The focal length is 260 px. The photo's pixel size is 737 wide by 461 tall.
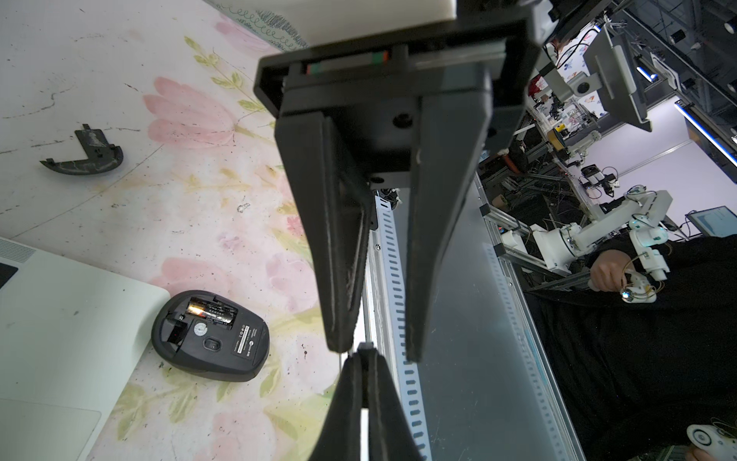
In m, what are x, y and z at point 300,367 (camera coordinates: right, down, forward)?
(-0.074, 0.139, 0.284)

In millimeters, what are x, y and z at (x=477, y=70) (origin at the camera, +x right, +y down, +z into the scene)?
(33, -45, 78)

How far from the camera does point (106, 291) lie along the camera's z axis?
0.668ft

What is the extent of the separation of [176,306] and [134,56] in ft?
0.994

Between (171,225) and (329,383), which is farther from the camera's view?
(329,383)

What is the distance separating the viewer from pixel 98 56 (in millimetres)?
280

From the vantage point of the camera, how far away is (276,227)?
1.102ft

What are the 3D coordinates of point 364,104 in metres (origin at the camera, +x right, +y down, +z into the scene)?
(-0.002, -0.039, 0.085)

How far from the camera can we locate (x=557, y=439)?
0.530 metres

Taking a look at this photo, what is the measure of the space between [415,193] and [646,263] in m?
0.966

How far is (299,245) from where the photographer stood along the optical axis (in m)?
0.346

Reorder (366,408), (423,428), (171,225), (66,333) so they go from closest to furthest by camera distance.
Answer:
(366,408)
(66,333)
(171,225)
(423,428)

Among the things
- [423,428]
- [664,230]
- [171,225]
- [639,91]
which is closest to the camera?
[171,225]

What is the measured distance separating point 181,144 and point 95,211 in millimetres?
110

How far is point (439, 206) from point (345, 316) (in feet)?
0.163

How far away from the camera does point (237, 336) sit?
0.233m

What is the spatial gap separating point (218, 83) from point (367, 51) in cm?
38.4

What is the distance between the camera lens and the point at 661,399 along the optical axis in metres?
0.682

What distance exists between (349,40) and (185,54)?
0.402m

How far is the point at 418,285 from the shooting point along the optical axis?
83 millimetres

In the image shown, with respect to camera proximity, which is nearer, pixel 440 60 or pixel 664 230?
pixel 440 60

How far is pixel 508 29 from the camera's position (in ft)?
0.264

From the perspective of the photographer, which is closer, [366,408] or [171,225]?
[366,408]
